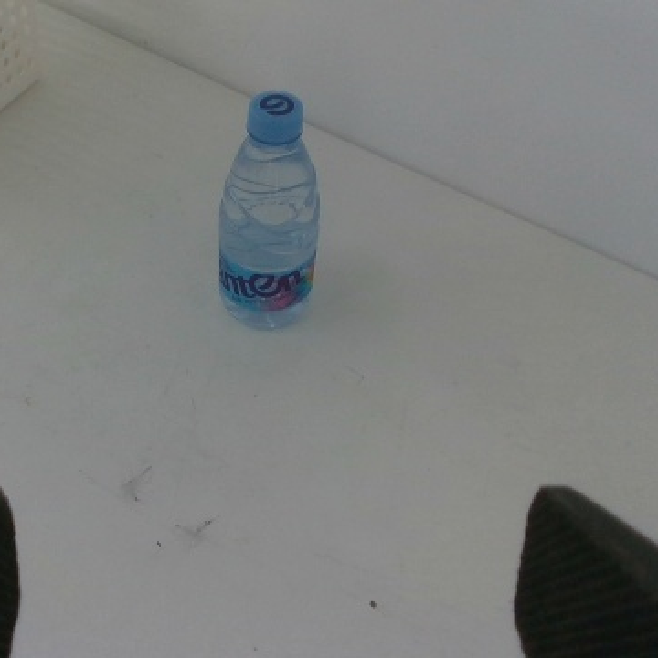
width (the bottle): 0.060 meters
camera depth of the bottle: 0.495 meters
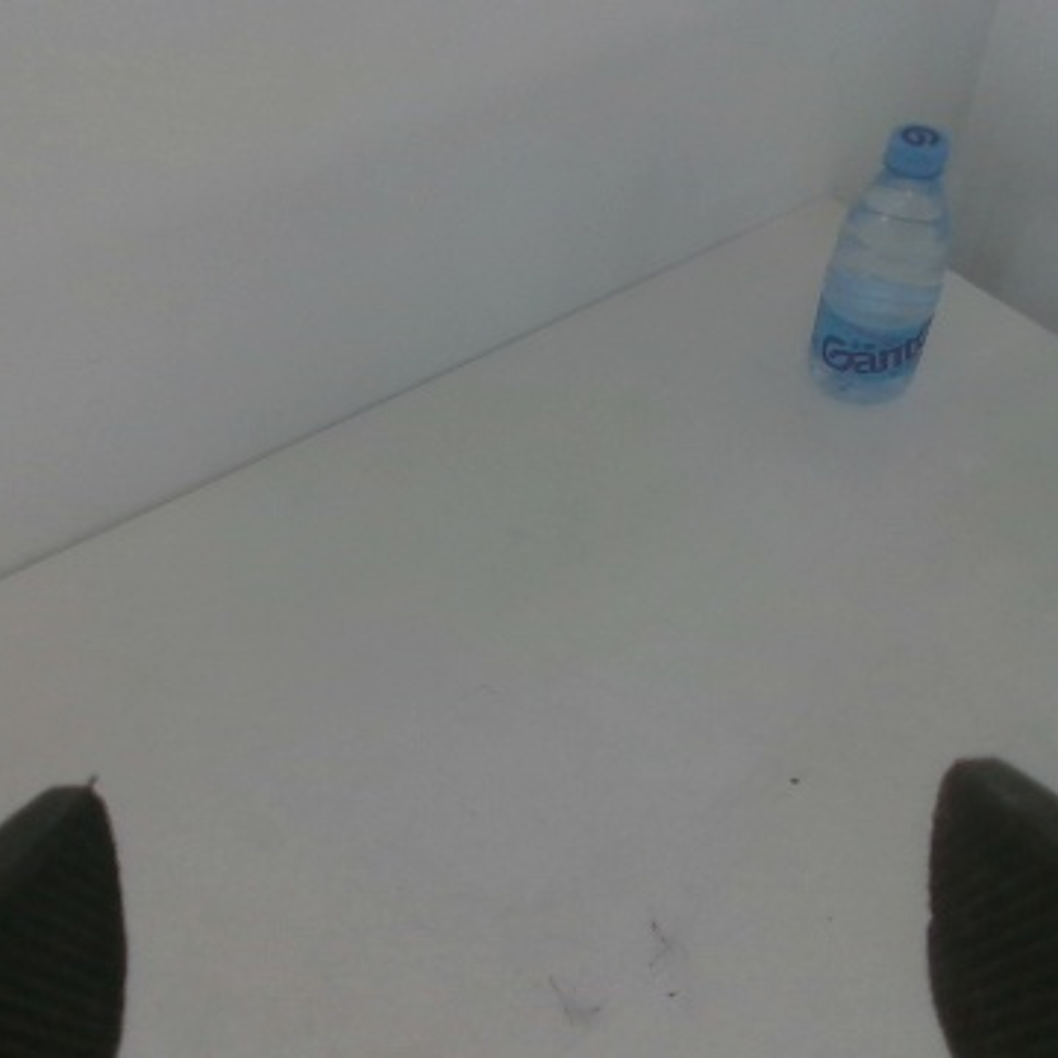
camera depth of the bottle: 0.734 meters
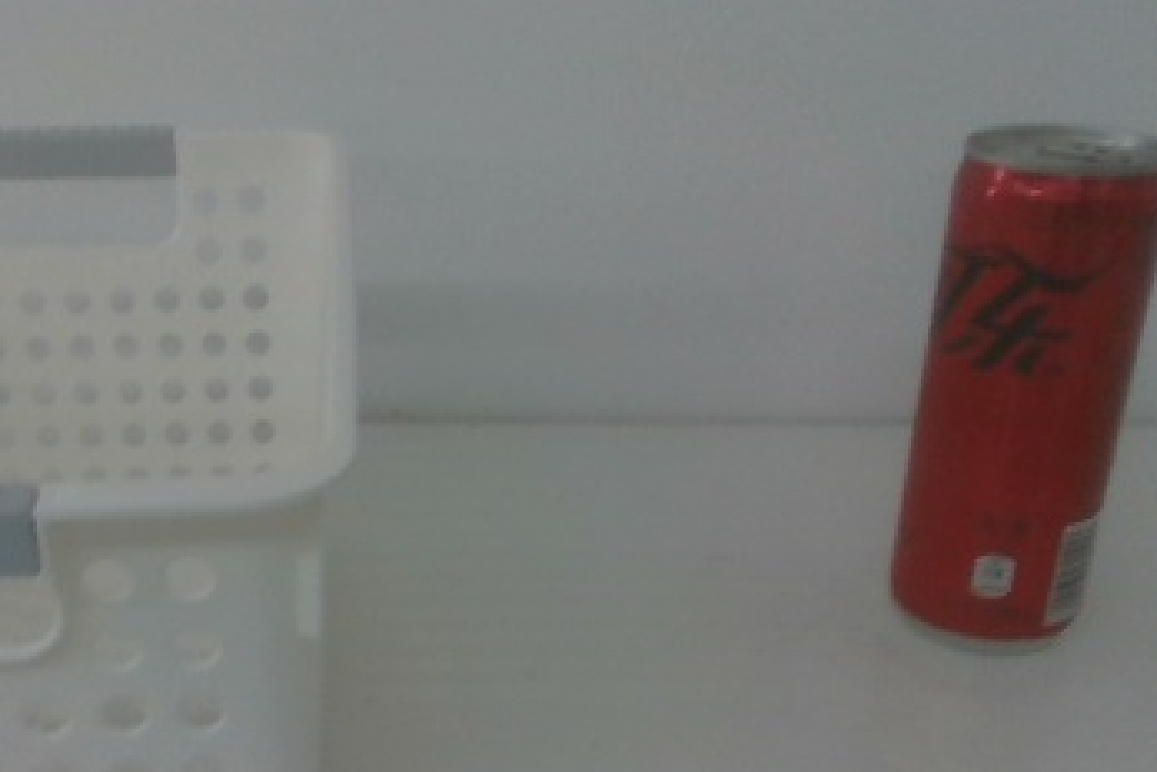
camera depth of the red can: 0.383 meters
